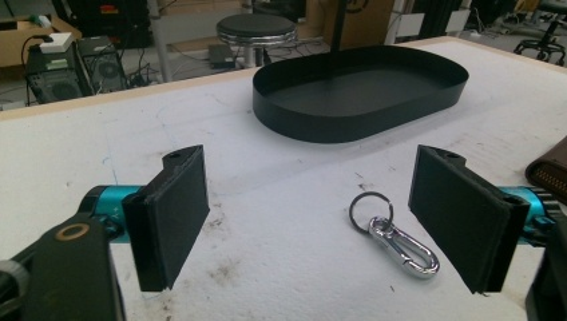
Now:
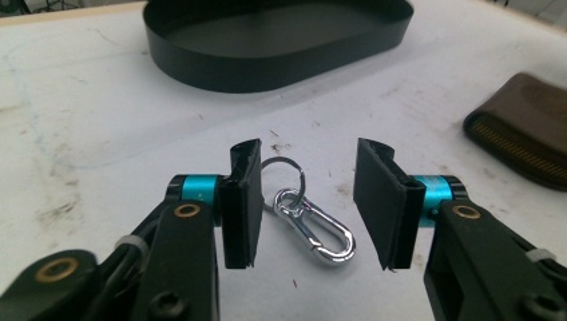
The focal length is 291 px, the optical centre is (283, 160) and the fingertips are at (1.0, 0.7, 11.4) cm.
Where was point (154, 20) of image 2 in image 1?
[256, 86]
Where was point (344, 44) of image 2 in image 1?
[410, 105]
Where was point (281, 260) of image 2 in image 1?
[379, 270]
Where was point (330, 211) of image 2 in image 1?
[415, 236]
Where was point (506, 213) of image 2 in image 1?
out of view
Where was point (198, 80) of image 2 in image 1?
[294, 133]
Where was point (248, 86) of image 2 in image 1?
[332, 138]
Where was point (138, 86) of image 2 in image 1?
[249, 137]
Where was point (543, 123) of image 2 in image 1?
out of view
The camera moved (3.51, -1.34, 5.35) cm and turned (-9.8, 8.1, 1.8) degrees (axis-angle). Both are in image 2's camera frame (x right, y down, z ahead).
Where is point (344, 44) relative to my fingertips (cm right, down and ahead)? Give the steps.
Same point in image 1: (410, 105)
Lens distortion: small
With the camera's turn undone = (410, 105) rotated by (9.8, -8.1, -1.8) degrees = (366, 52)
Parallax in x = 366 − 344 = 22 px
Pixels from centre = 366 − 283 = 83 px
Depth = (focal length × move right − pixels from centre × move ahead) / parallax = (291 × 3.51 − 83 × 5.35) / 22 = (1021.41 − 444.05) / 22 = 577.36 / 22 = 26.2 cm
Right of the camera = (x − centre x) × depth / focal length = (344 − 283) × 26.2 / 291 = 5.5 cm
Down from the camera = (y − centre y) × depth / focal length = (44 − 160) × 26.2 / 291 = -10.4 cm
Offset = (right, down, depth) − fingertips = (5.5, -10.4, 26.2) − (1.0, 0.7, 11.4) = (4.5, -11.1, 14.8) cm
Would closing now pinch that exact spot? no
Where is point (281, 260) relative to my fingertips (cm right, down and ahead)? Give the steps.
Same point in image 1: (379, 270)
Lens distortion: small
With the camera's turn undone = (379, 270) rotated by (9.8, -8.1, -1.8) degrees = (334, 211)
Parallax in x = 334 − 281 = 53 px
Pixels from centre = 334 − 283 = 51 px
Depth = (focal length × move right − pixels from centre × move ahead) / parallax = (291 × 3.51 − 51 × 5.35) / 53 = (1021.41 − 272.85) / 53 = 748.56 / 53 = 14.1 cm
Right of the camera = (x − centre x) × depth / focal length = (281 − 283) × 14.1 / 291 = -0.1 cm
Down from the camera = (y − centre y) × depth / focal length = (260 − 160) × 14.1 / 291 = 4.8 cm
Offset = (right, down, depth) − fingertips = (-0.1, 4.8, 14.1) − (1.0, 0.7, 11.4) = (-1.1, 4.1, 2.7) cm
Would closing now pinch that exact spot? no
